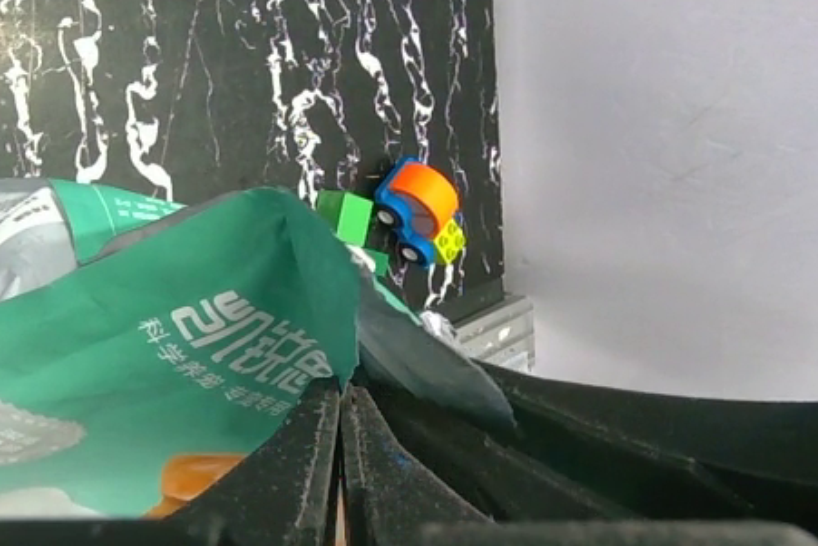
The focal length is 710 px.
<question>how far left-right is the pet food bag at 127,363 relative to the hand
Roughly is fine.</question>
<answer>Around 5 cm left.</answer>
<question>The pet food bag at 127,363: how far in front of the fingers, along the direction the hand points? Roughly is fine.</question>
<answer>Something like 2 cm.</answer>
